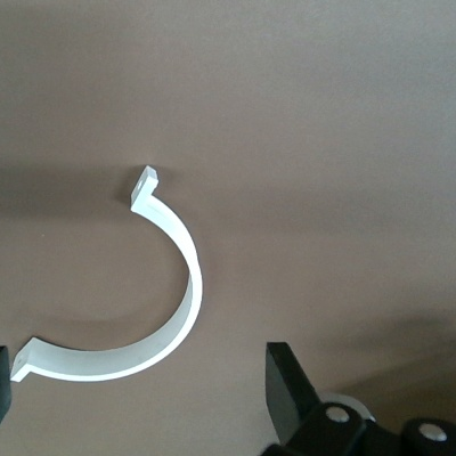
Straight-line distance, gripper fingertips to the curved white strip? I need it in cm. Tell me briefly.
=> Estimated at 21.0 cm.
